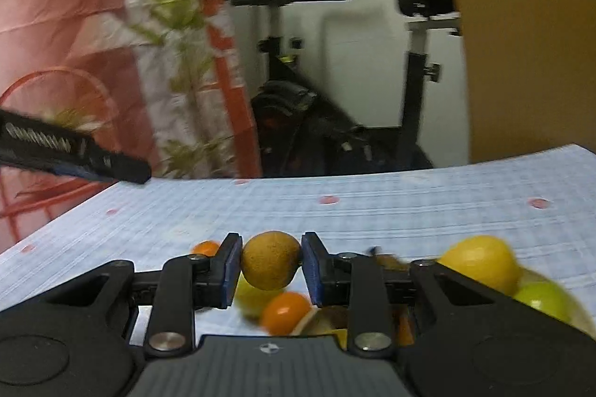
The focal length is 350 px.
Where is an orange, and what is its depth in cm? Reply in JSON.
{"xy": [280, 316], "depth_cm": 21.7}
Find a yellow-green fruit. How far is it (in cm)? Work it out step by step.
Pixel: (270, 256)
Edges: (267, 290), (272, 231)
Size in pixels = sqrt((272 - 267)**2 + (290 - 231)**2) = 59 px
Actual size ~ 2.2 cm
Distance from the camera = focal length * actual size / size in pixels = 350 * 2.2 / 59 = 13.1 cm
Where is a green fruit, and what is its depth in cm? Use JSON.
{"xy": [544, 296], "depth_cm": 14.0}
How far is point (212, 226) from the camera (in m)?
0.430
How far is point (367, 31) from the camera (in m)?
1.269
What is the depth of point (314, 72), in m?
1.529
